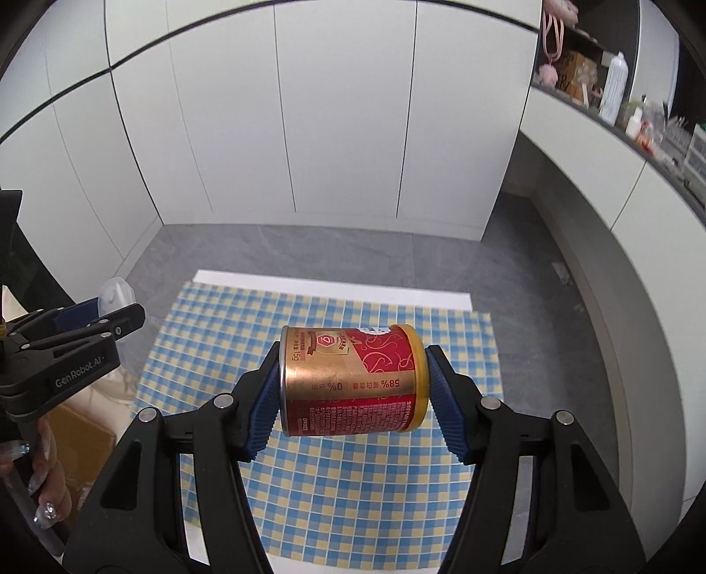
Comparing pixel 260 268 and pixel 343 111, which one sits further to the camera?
pixel 260 268

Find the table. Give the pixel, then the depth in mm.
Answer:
[353, 486], 280 mm

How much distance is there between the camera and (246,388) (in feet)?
0.269

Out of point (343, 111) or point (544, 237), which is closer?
point (343, 111)

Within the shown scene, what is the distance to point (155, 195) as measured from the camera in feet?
3.920

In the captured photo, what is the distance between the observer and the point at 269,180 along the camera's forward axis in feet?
3.681

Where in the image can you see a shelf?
(581,109)

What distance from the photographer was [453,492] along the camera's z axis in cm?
26.6

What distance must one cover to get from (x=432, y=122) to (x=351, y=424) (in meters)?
1.031

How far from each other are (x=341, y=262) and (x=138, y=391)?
0.926 meters

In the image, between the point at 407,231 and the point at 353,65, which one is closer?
the point at 353,65

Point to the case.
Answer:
(116, 296)

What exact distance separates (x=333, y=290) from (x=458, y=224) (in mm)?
936

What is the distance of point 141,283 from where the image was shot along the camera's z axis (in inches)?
42.35

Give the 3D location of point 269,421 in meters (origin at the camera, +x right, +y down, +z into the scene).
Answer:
(-0.030, 0.050, 0.084)

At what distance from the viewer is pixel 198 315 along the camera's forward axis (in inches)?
17.52

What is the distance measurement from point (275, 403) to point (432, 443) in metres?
0.316

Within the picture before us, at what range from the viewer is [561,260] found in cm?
120.2

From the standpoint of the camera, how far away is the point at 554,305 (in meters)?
1.016

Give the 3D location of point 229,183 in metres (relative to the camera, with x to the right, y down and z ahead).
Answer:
(-0.586, -0.458, 1.136)
